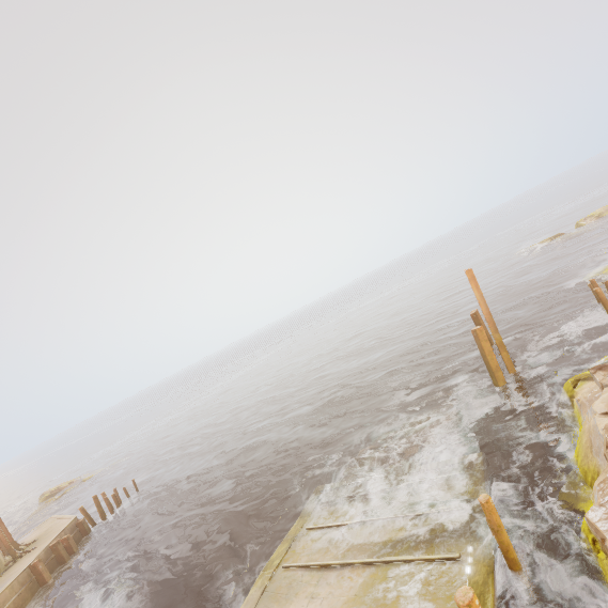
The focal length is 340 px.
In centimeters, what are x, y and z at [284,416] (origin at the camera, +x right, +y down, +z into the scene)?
(-165, 1011, 3011)

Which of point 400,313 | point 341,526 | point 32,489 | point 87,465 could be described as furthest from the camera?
point 32,489

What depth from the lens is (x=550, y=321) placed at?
20.7 m

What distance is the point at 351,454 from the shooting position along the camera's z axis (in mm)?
17311

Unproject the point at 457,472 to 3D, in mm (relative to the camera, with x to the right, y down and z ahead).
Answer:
(5079, 5591, 10787)

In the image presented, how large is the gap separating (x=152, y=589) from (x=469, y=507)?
44.8ft

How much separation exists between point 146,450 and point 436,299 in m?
45.9

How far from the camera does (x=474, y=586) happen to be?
6891 mm

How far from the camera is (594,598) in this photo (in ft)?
21.1

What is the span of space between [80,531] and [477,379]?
88.6ft

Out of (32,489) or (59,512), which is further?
(32,489)

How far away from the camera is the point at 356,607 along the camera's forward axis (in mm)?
7847

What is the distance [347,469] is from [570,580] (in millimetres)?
9025

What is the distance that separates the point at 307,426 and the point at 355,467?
33.3 feet

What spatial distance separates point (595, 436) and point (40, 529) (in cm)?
3366

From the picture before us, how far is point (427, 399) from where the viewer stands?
19.0 meters

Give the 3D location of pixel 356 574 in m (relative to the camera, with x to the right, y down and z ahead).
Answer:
(1.43, 7.33, 8.85)

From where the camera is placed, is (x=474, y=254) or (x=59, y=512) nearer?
(x=59, y=512)

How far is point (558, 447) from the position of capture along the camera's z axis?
10.6 metres

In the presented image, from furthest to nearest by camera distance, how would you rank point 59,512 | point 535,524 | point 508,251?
point 508,251 → point 59,512 → point 535,524

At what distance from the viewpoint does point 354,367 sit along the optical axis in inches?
1355

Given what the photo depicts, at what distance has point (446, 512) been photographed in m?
9.35

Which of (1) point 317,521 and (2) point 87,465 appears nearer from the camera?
(1) point 317,521
